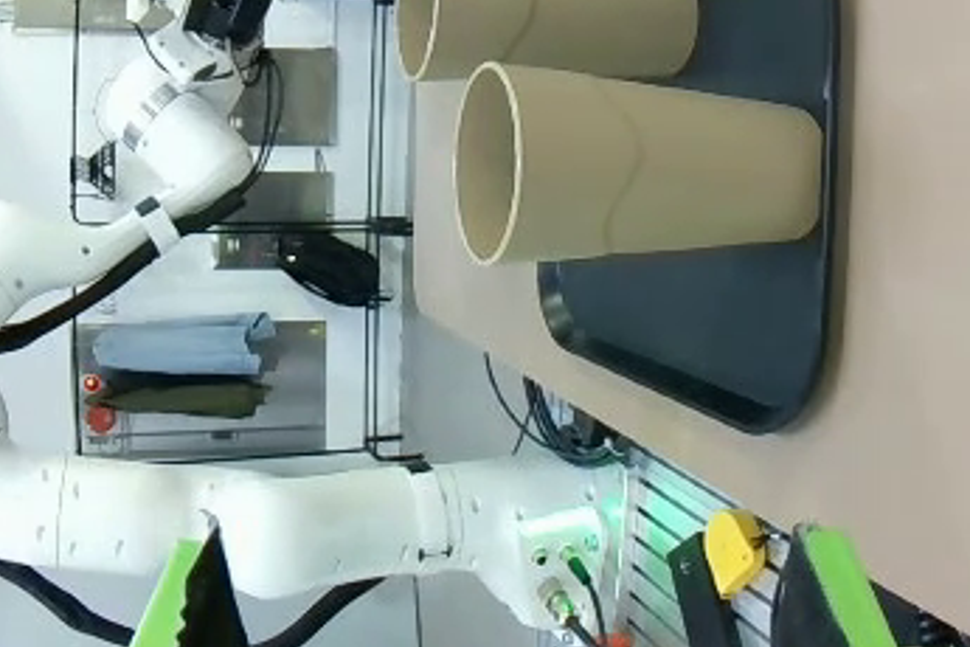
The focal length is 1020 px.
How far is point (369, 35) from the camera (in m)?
4.165
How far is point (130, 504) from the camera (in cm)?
90.1
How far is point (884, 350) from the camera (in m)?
0.421
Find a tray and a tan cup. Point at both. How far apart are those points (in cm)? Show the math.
Tray: pixel (718, 330), depth ~ 54.7 cm
Tan cup: pixel (574, 167), depth ~ 39.8 cm
Offset in the image plane ~ 11.6 cm
Depth offset = 54.7 - 39.8 = 14.9 cm
Total distance = sqrt(offset in the image plane**2 + depth offset**2) = sqrt(11.6**2 + 14.9**2) = 18.9 cm
